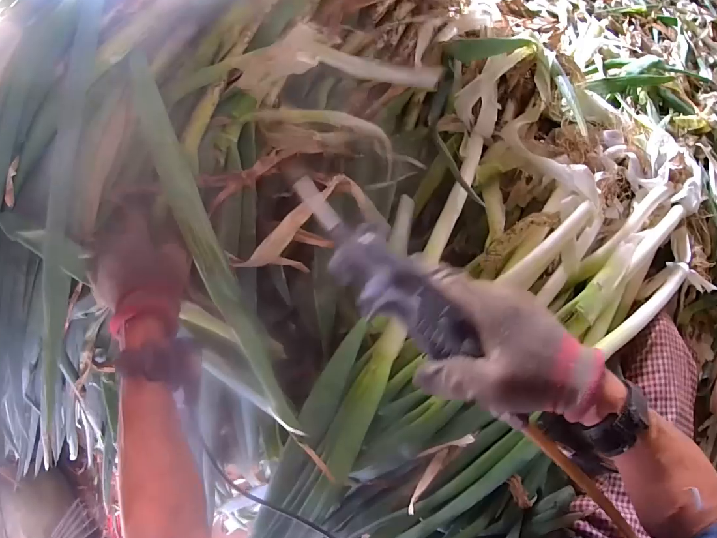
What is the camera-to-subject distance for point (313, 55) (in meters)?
0.417

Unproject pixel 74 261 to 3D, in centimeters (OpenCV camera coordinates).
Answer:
(-31.2, -1.7, 36.3)

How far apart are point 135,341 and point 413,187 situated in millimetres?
440

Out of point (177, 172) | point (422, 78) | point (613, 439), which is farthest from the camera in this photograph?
point (422, 78)

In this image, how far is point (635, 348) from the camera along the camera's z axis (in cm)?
44.0

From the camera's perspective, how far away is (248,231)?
44.9 cm

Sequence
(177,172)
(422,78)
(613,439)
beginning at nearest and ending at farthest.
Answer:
(613,439)
(177,172)
(422,78)

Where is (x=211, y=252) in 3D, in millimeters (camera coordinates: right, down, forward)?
(-151, -19, 392)

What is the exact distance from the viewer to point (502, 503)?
1.168 ft

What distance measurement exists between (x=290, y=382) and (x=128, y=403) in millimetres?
293

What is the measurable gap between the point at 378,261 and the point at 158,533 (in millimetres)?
269

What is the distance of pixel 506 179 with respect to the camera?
0.634 metres

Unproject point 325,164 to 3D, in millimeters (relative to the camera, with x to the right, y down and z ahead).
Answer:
(-43, -147, 549)

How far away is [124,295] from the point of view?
12.43 inches

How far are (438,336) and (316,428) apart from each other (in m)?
0.225

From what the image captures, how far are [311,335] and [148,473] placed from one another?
13.31 inches

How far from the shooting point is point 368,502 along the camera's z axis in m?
0.408

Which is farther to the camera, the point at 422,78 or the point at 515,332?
the point at 422,78

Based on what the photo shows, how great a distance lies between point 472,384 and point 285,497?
0.299 metres

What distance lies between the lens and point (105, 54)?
0.341 meters

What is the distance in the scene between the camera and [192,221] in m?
0.384
